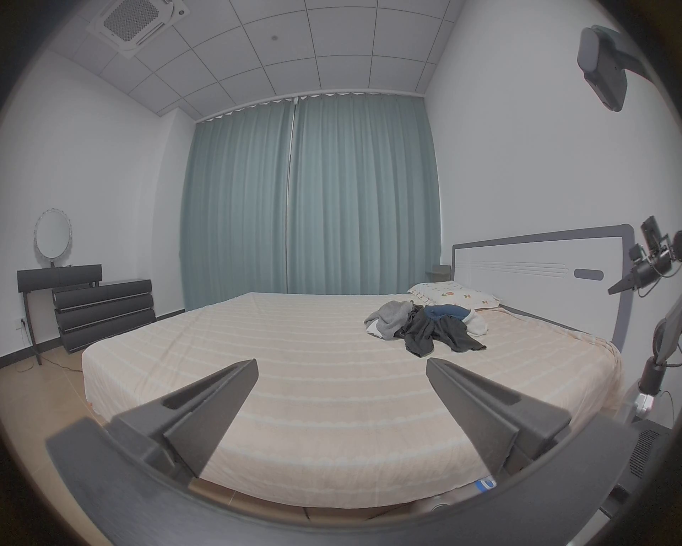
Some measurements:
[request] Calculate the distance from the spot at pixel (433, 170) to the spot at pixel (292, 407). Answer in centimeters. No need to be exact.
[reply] 240 cm
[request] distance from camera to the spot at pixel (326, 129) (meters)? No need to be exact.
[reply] 1.84 m
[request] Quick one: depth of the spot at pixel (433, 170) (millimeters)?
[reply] 1826 mm
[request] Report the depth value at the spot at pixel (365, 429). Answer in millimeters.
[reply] 279 mm
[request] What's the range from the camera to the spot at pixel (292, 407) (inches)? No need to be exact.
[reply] 13 in
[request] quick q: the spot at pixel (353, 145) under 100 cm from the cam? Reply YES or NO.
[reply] NO
